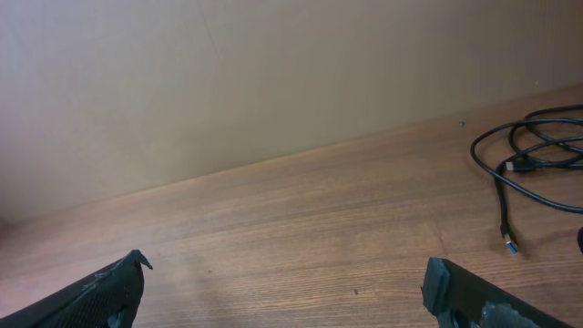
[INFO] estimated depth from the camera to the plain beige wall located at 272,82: 59.0 centimeters
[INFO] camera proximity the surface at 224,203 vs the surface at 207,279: The surface at 207,279
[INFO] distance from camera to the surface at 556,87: 52.8 centimeters
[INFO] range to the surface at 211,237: 46.7 centimeters
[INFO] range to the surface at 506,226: 30.4 centimeters
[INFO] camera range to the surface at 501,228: 30.5 centimeters
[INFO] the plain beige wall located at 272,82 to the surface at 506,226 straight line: 44.7 centimeters
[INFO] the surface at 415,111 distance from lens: 58.0 centimeters
